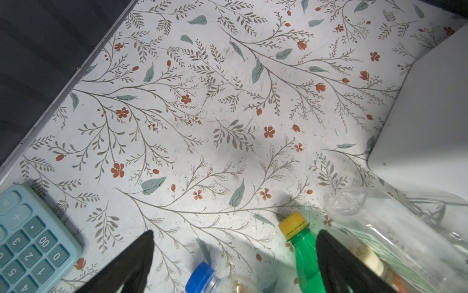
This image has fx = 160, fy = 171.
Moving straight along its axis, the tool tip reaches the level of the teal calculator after 5.4 centimetres.
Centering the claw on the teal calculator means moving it 20.9 centimetres to the left and 8.3 centimetres down.
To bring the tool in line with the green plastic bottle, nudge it right.
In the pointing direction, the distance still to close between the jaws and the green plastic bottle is 6.0 centimetres.
